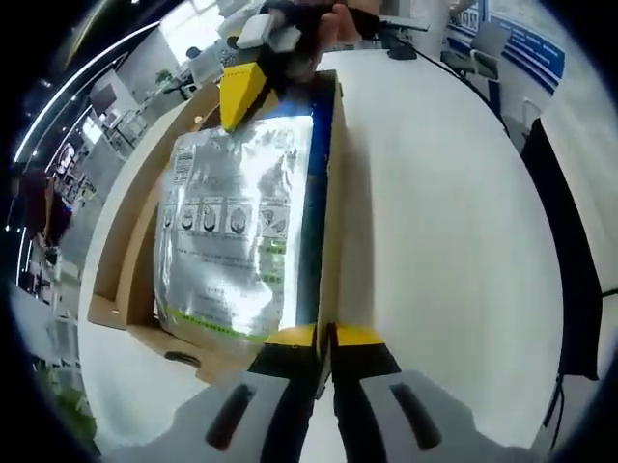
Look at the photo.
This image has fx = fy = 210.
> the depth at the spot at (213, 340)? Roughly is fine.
10 centimetres
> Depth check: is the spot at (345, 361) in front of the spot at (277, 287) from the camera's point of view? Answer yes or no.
yes
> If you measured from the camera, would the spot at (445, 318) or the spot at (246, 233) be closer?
the spot at (246, 233)
